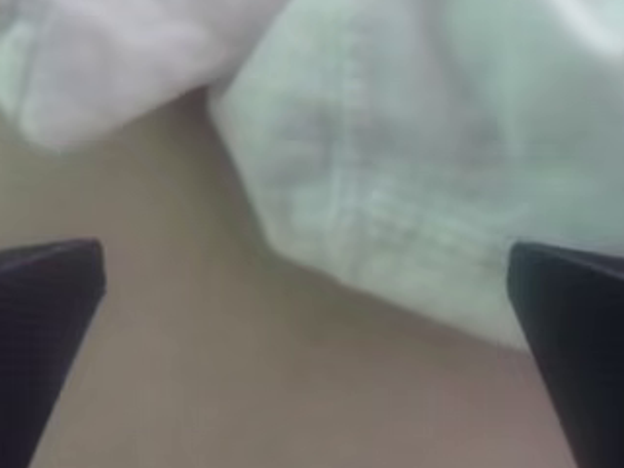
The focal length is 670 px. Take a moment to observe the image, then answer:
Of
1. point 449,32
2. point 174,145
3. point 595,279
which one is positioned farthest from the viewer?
point 174,145

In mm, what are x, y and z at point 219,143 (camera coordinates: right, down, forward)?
(-22, -22, 159)

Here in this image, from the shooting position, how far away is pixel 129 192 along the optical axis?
163 millimetres

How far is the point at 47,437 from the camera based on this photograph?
0.171m

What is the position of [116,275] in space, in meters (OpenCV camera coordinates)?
(-0.049, 0.012, 0.165)

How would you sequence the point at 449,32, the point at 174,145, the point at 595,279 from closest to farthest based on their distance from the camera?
1. the point at 595,279
2. the point at 449,32
3. the point at 174,145

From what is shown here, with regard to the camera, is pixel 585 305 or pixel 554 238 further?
pixel 554 238

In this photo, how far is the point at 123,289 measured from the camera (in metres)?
0.165

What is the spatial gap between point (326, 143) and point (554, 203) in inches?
1.65

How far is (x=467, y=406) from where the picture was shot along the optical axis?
15.9cm

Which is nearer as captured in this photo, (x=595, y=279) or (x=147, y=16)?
(x=595, y=279)

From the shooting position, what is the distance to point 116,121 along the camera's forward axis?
0.125 meters

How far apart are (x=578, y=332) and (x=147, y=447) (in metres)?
0.119

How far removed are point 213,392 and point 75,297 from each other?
72 mm

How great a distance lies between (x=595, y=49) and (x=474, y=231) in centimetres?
3.8

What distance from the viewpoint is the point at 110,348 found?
0.166 meters

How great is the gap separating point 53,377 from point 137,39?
0.204 ft

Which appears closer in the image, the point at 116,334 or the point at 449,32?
the point at 449,32

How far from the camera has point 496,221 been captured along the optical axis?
11.6 centimetres

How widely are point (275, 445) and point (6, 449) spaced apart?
3.56 inches

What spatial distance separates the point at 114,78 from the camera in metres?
0.119

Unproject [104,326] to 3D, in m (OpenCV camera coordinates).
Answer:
(-0.053, 0.025, 0.166)

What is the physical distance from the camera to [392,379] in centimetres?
16.0
